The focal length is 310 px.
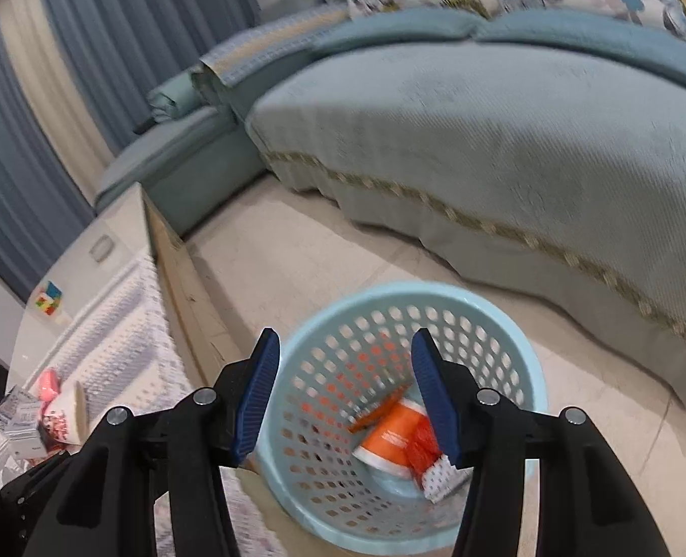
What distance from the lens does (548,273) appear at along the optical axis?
47.5 cm

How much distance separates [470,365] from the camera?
0.353 meters

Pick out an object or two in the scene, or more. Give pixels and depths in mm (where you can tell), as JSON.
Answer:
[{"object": "orange cup", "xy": [394, 431], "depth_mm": 412}, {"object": "basket", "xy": [399, 290], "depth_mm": 325}, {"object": "colour cube", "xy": [49, 300]}, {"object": "dotted paper", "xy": [442, 477], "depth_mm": 339}, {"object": "orange wrapper", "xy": [379, 409], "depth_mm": 435}]

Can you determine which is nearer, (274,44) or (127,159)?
(274,44)

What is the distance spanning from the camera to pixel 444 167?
49.7cm

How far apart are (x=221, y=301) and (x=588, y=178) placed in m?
0.970

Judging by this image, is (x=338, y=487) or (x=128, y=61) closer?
(x=338, y=487)

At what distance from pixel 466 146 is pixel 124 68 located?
221.9cm

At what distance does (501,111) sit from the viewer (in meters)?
0.362

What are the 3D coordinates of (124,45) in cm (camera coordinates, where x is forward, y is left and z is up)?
(121.5, 147.8, 151.8)

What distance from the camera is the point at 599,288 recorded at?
393mm

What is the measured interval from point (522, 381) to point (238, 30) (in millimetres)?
2548

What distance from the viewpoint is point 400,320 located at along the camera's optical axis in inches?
13.92

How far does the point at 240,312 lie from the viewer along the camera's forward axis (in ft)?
2.870

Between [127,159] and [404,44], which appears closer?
[404,44]

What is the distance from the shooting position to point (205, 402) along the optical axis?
76mm

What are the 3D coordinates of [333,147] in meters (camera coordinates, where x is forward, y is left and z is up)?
(0.713, 0.023, 0.320)

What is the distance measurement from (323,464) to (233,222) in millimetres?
1092
